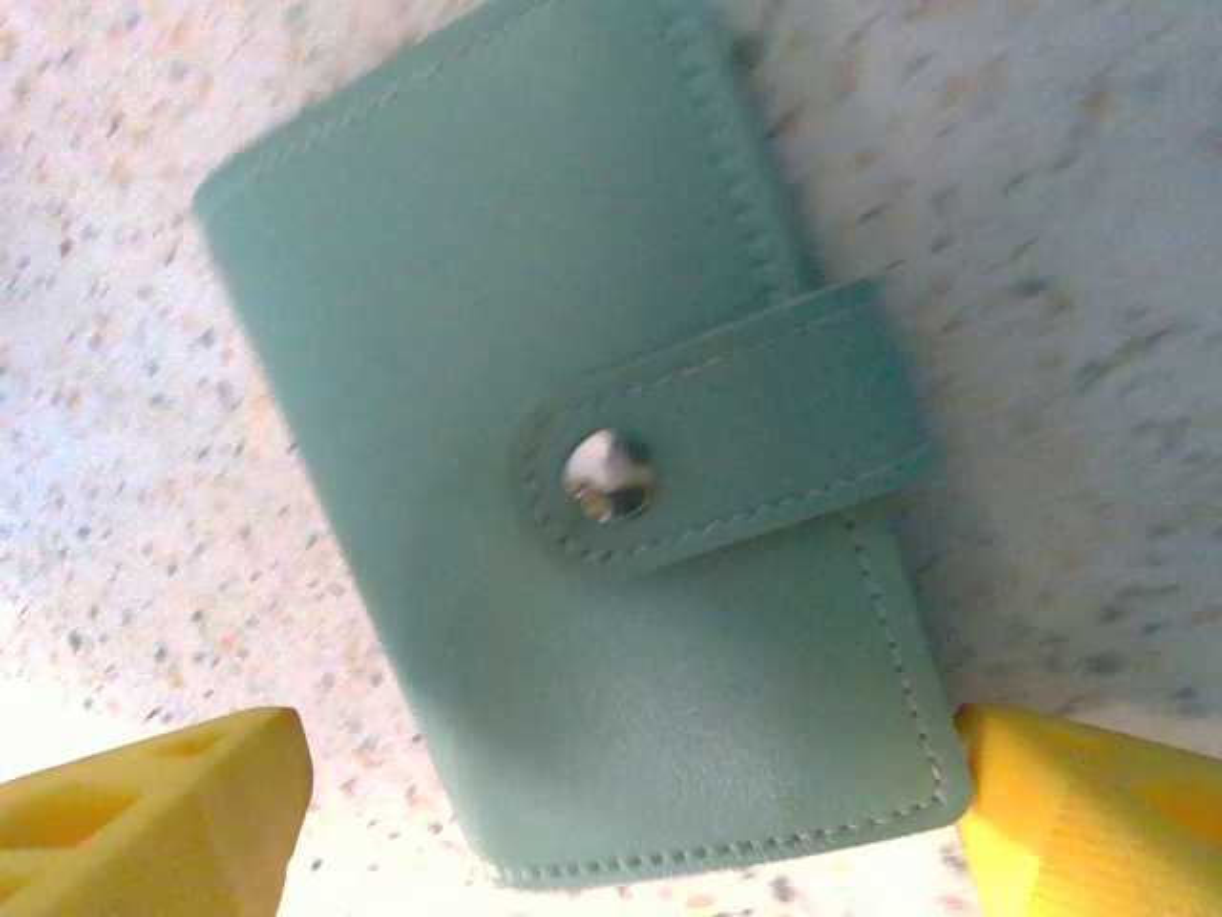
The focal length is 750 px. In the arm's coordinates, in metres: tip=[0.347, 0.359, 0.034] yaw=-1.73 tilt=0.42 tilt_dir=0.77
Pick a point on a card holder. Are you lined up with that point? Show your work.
Card holder: pixel (573, 346)
Going straight down, the gripper lands at: (625, 742)
Error right in the image ≈ -0.006 m
Error up in the image ≈ 0.049 m
Image right, in the arm's axes = (cos(yaw), sin(yaw)) = (cos(-1.73), sin(-1.73)) = (-0.159, -0.987)
Image up, in the arm's axes = (-sin(yaw), cos(yaw)) = (0.987, -0.159)
Move = error right × image right + error up × image up = -0.006 × (-0.159, -0.987) + 0.049 × (0.987, -0.159) = (0.049, -0.002) m
New position = tip + move = (0.347, 0.359) + (0.049, -0.002) = (0.396, 0.357) m
Distance to move = √(0.049² + (-0.002)²) = 0.049 m
Lined up (within 0.02 m)? 0.049 ≥ 0.02, so no
